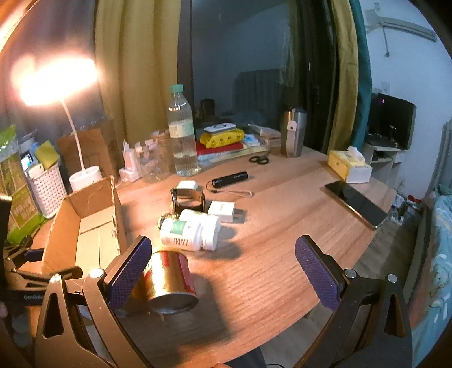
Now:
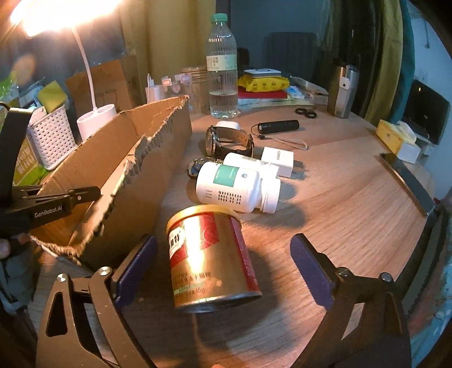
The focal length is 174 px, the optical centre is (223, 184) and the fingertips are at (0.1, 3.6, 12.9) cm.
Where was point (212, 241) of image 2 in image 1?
[165, 265]
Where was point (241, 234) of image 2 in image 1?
[186, 263]
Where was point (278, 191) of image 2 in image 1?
[212, 235]
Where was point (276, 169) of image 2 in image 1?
[216, 219]
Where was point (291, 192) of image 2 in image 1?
[232, 233]
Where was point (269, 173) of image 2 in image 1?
[209, 223]
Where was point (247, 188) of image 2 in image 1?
[191, 235]
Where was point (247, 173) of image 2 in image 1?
[191, 225]
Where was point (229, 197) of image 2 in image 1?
[181, 241]
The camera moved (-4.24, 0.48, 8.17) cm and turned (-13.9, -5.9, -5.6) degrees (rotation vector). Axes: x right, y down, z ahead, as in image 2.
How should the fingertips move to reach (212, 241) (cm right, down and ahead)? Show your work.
In image 1: (165, 265)
Lens distortion: too large to triangulate
Depth by eye ≈ 9.3 cm
Right of the camera = (x - centre x) · depth / focal length = (212 - 223) · 9.3 / 174 = -0.6 cm
Down from the camera = (y - centre y) · depth / focal length = (241 - 184) · 9.3 / 174 = 3.0 cm
From the fingertips = (right, down, depth) - fingertips = (-0.6, 3.0, 9.3) - (0.1, 3.6, 12.9) = (-0.7, -0.6, -3.6) cm
Between the fingers? maybe
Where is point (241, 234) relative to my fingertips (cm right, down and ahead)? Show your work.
In image 1: (186, 263)
Lens distortion: too large to triangulate
Depth by eye ≈ 11.0 cm
Right of the camera = (x - centre x) · depth / focal length = (241 - 223) · 11.0 / 174 = 1.1 cm
Down from the camera = (y - centre y) · depth / focal length = (234 - 184) · 11.0 / 174 = 3.2 cm
From the fingertips = (right, down, depth) - fingertips = (1.1, 3.2, 11.0) - (0.1, 3.6, 12.9) = (1.0, -0.4, -1.9) cm
Between the fingers? yes
